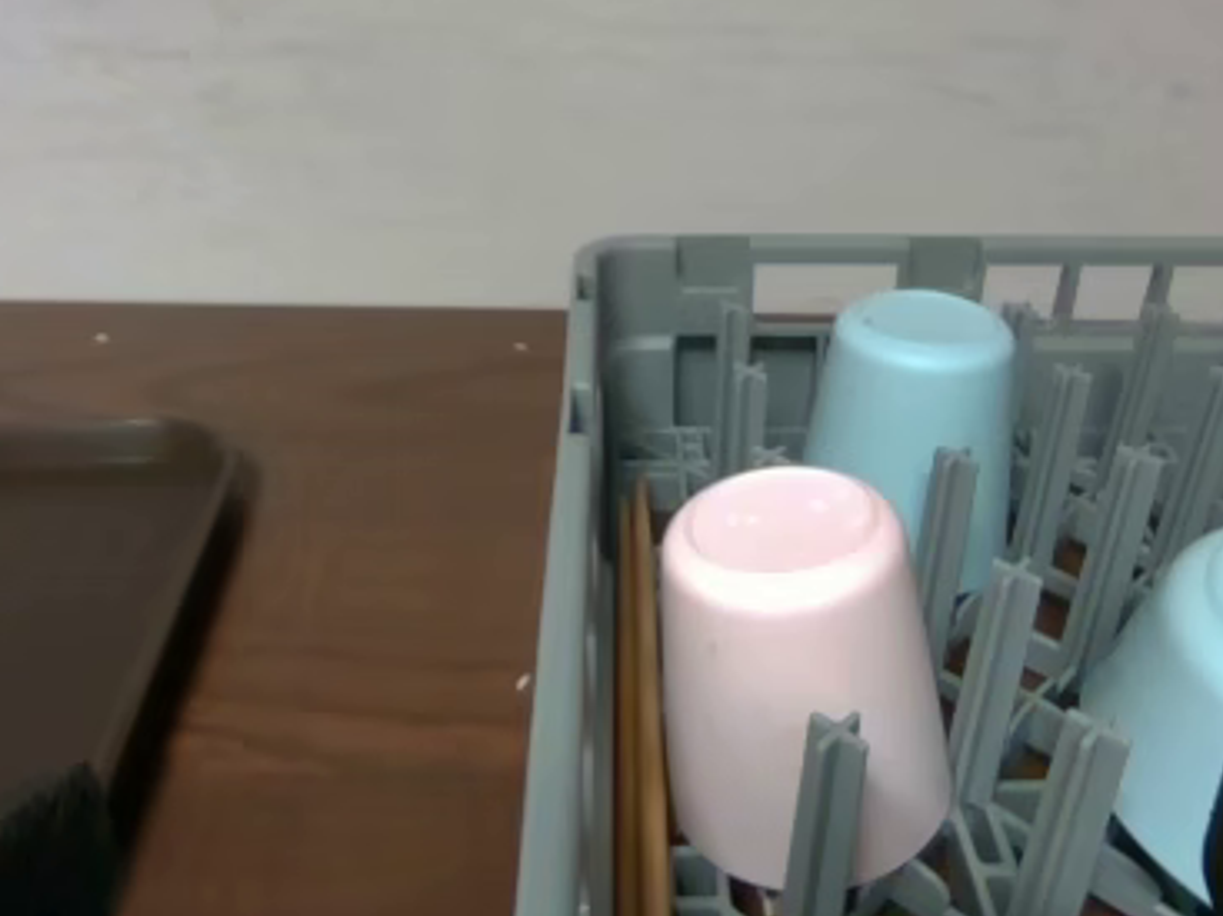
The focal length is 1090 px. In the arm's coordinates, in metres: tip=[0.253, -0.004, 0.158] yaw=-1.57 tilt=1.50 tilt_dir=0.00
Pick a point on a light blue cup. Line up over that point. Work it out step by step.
Light blue cup: pixel (918, 361)
Where the gripper would land: below the picture
Gap right in the picture ≈ 0.076 m
Gap up in the picture ≈ 0.233 m
Picture right, in the arm's axes = (cos(yaw), sin(yaw)) = (cos(-1.57), sin(-1.57)) = (0.001, -1.000)
Picture up, in the arm's axes = (-sin(yaw), cos(yaw)) = (1.000, 0.001)
Move = gap right × picture right + gap up × picture up = 0.076 × (0.001, -1.000) + 0.233 × (1.000, 0.001) = (0.233, -0.076) m
Goal = tip + move = (0.253, -0.004) + (0.233, -0.076) = (0.486, -0.080) m
Distance to move = √(0.233² + (-0.076)²) = 0.245 m
Lined up to begin with (within 0.02 m)? 0.245 ≥ 0.02, so no
